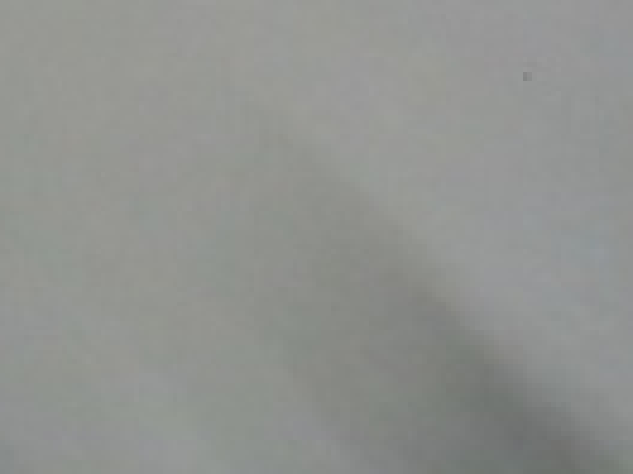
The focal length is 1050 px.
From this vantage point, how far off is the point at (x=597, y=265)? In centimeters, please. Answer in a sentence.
From where the picture was taken, the point at (x=597, y=265) is about 15.3 cm away.
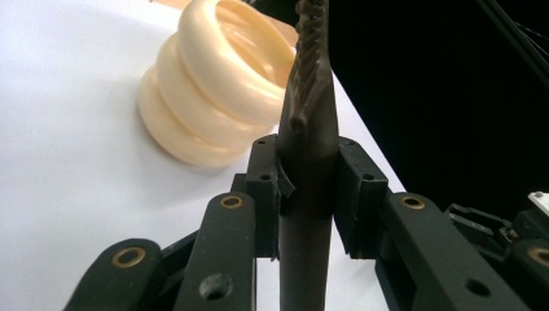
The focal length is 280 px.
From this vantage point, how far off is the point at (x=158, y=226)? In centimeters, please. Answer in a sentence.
From where the picture was taken, the point at (x=158, y=226) is about 18.7 cm away.
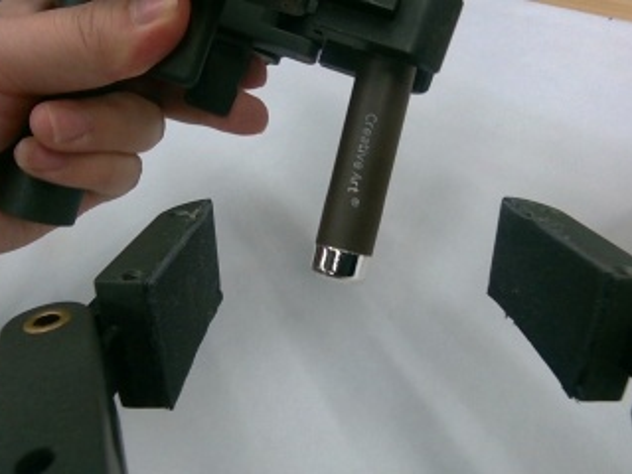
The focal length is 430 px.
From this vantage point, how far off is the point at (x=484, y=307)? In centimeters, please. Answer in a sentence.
From where the picture was taken, the point at (x=484, y=307) is about 18.9 cm away.
